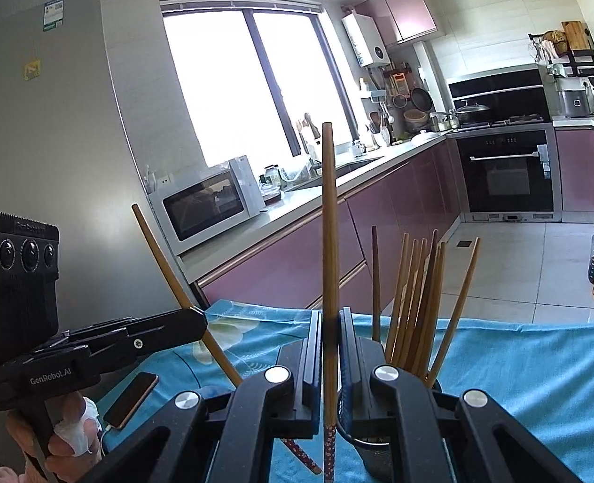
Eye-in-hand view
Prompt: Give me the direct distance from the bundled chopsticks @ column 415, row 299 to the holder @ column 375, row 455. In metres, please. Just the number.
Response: 0.134

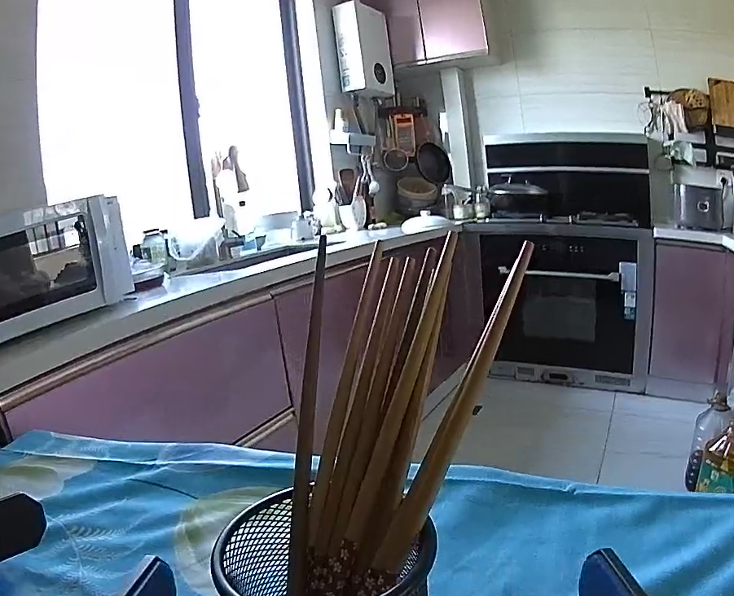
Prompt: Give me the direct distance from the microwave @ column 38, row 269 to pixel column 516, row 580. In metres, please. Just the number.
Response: 1.013

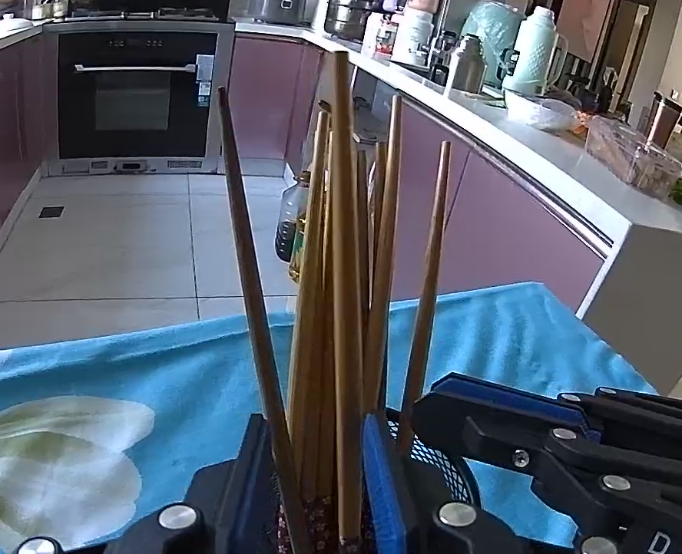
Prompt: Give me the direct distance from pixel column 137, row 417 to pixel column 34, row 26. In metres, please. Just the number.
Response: 2.062

